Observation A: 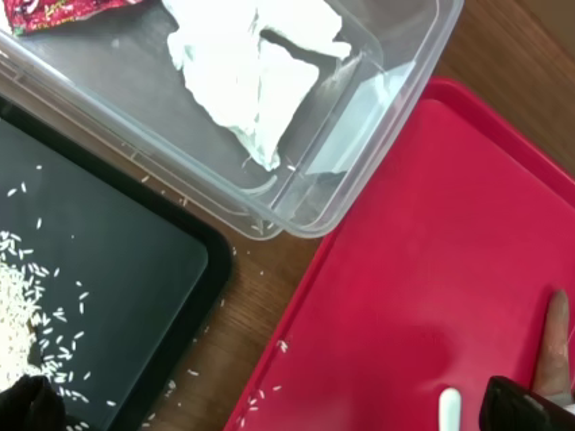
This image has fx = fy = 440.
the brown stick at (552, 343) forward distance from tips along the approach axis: 9.8 inches
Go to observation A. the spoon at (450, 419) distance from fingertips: 13.6 inches
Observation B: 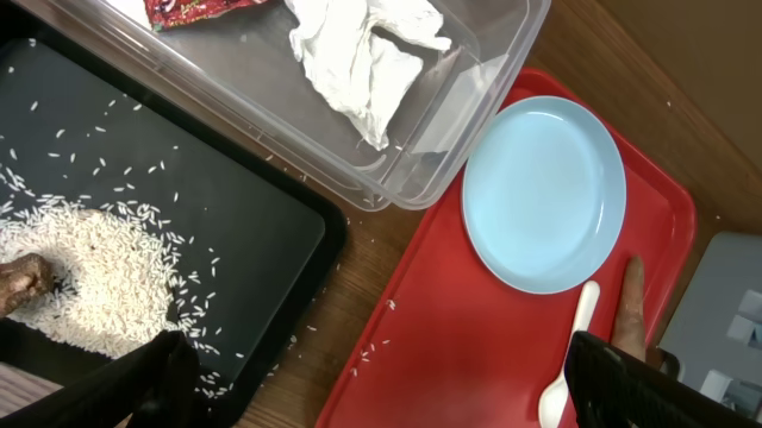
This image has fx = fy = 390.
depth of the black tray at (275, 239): 12.1 inches
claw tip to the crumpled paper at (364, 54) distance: 9.8 inches
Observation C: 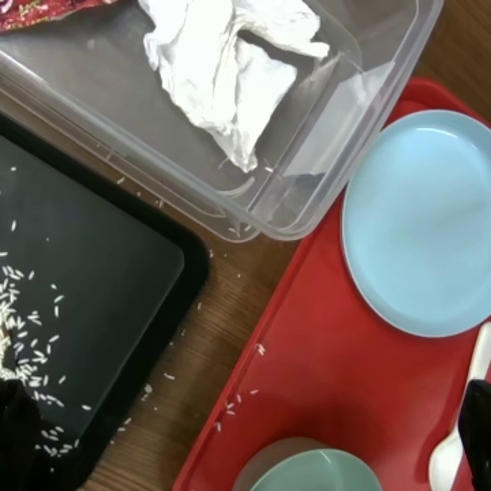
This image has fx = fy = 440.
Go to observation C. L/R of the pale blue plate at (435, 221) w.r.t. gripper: Right
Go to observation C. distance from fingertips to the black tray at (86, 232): 9.2 inches
